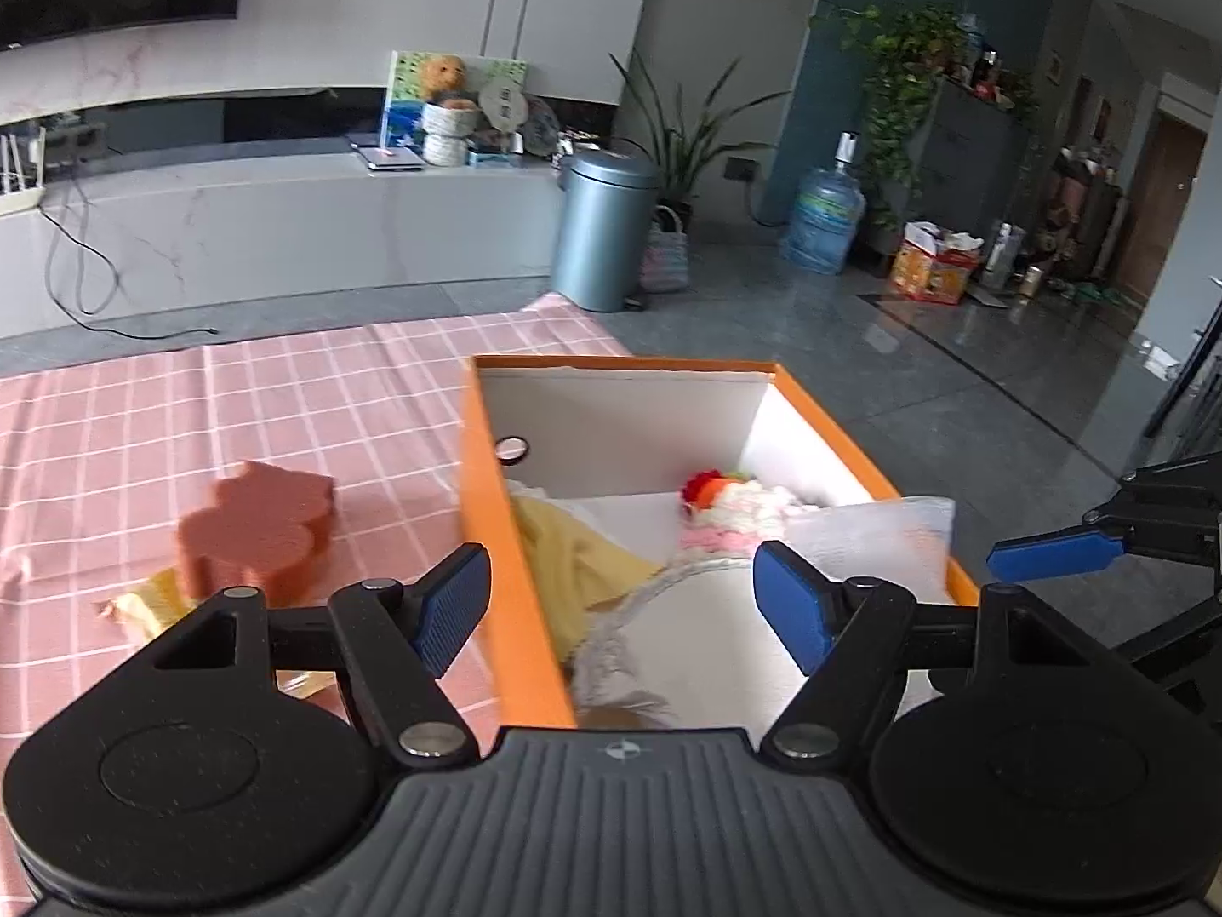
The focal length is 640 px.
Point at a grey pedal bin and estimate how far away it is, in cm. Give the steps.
Pixel: (607, 227)
Endpoints: (559, 227), (648, 236)
Size in the image = √((648 - 559)² + (236 - 227)²) = 89 px
Physical size ≈ 23.1 cm
Distance = focal length · physical size / size in the image = 640 · 23.1 / 89 = 166.1 cm
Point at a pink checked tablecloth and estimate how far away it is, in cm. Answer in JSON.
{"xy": [109, 449], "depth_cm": 35.9}
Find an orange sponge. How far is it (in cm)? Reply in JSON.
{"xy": [262, 525], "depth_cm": 28.7}
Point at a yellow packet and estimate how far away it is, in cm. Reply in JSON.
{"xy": [151, 598], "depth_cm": 24.5}
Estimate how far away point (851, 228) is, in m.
2.376
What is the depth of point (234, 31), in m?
1.162
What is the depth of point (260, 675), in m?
0.064
